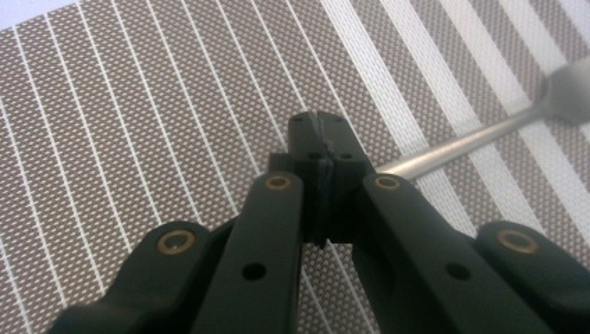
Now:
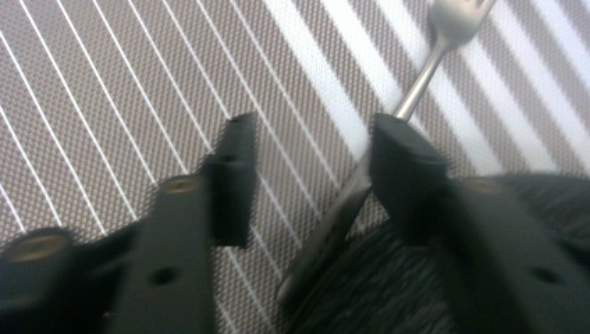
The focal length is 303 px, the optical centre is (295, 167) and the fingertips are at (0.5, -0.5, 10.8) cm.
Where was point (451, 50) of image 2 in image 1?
[562, 121]
